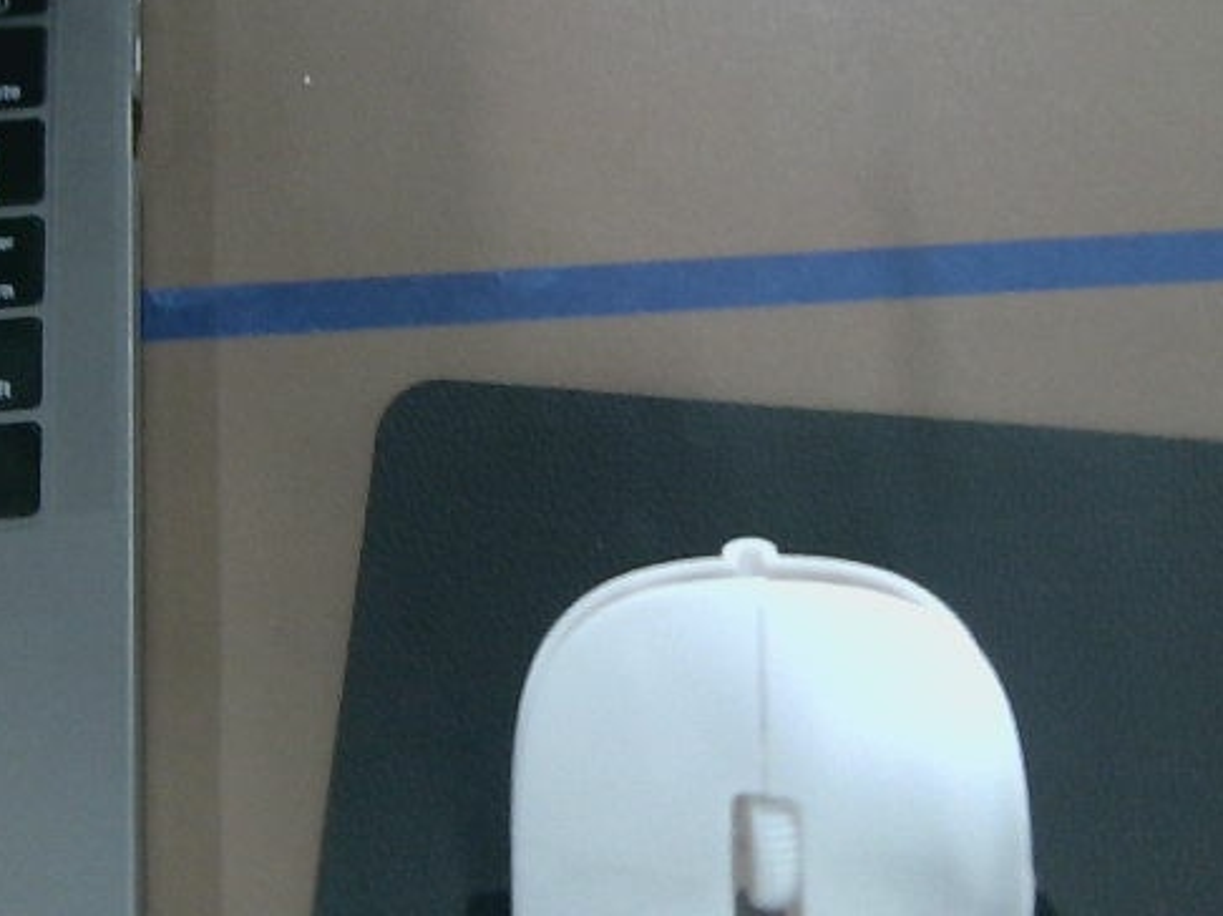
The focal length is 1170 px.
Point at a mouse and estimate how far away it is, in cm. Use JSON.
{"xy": [763, 733], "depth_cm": 13.6}
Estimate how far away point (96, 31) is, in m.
0.215
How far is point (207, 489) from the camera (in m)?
0.208
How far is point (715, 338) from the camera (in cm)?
21.4
